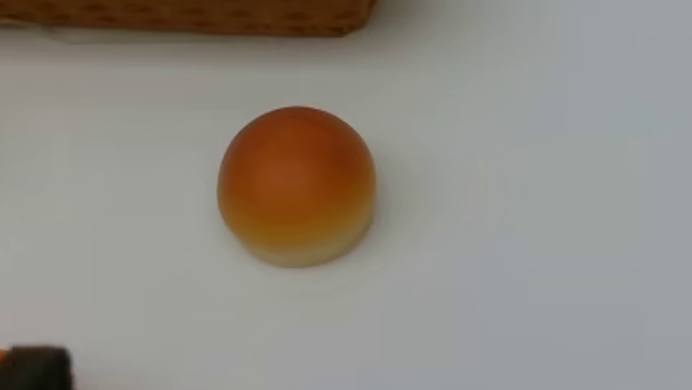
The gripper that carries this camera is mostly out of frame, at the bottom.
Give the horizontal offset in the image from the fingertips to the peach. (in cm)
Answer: left 4.0 cm
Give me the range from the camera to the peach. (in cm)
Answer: 40.3 cm
